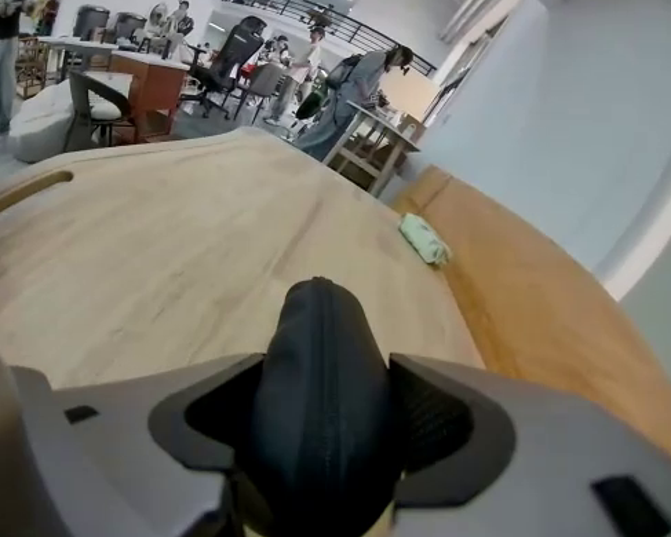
Which one's further back, the spot at pixel (229, 248) or the spot at pixel (247, 116)?

the spot at pixel (247, 116)

Compute the depth difference, the spot at pixel (375, 288) minus the spot at pixel (175, 328). (Unit: inches)

7.2 inches

I'd like to know the distance between the spot at pixel (247, 116) and the spot at pixel (229, 248). (Unit: inches)

120.9 inches

Distance from camera to the spot at pixel (182, 351): does it exceed 3 inches?

yes

Say whether the spot at pixel (167, 317) sits closer to the lens than the spot at pixel (281, 251) does.

yes

